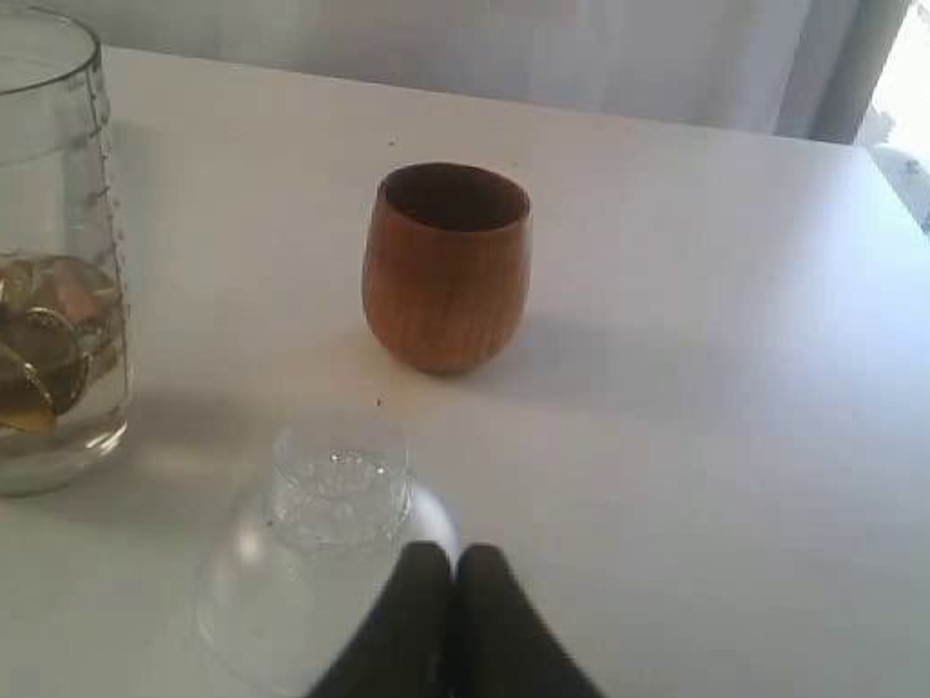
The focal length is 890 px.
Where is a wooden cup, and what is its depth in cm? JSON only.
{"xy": [448, 249], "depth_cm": 36.9}
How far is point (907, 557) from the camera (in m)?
0.353
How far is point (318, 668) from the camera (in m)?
0.286
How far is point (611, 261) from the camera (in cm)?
52.3
